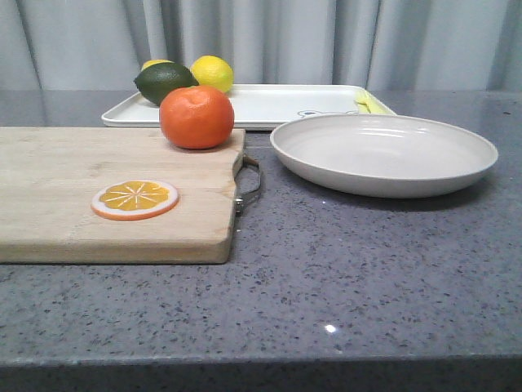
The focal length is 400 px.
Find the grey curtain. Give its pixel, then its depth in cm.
(380, 44), 73.3 cm
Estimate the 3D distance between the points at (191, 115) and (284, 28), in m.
0.488
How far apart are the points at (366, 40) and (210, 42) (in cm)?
29.4
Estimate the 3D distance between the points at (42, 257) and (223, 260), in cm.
10.5
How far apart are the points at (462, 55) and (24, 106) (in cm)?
83.5
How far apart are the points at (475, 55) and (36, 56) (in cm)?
82.1
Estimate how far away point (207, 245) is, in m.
0.232
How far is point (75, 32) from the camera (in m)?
0.722
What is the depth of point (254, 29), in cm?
72.2
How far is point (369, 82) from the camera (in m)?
0.756
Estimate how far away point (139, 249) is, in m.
0.231
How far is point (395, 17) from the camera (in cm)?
71.8
